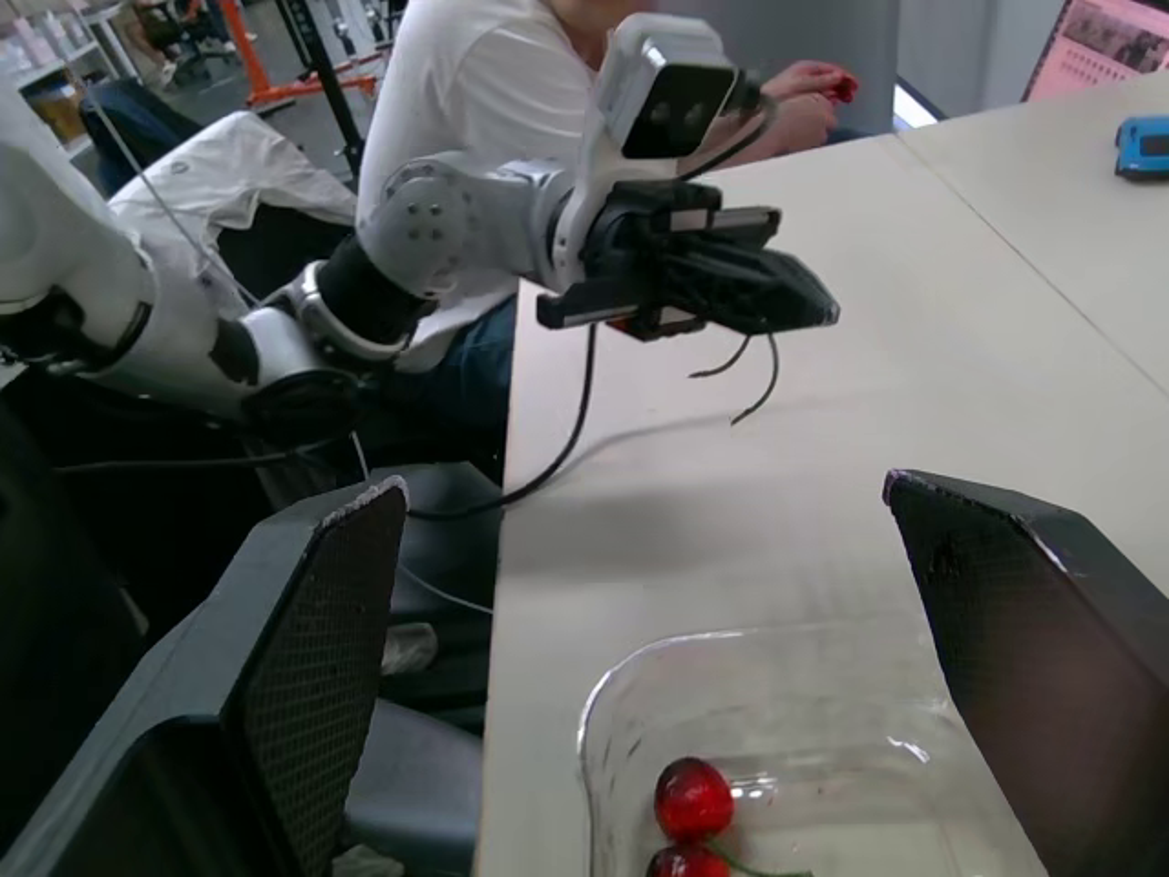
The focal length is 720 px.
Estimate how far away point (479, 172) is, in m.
0.35
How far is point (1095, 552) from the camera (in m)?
0.07
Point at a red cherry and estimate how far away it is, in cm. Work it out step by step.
Location: (691, 799)
Edges: (654, 800), (733, 800)
Size in pixels = 733 − 654 = 79 px
Real size ≈ 3.1 cm
Distance from the camera = focal length × real size / size in pixels = 720 × 3.1 / 79 = 28.3 cm
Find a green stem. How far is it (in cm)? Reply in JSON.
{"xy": [716, 848], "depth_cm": 28.4}
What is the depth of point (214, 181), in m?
1.18
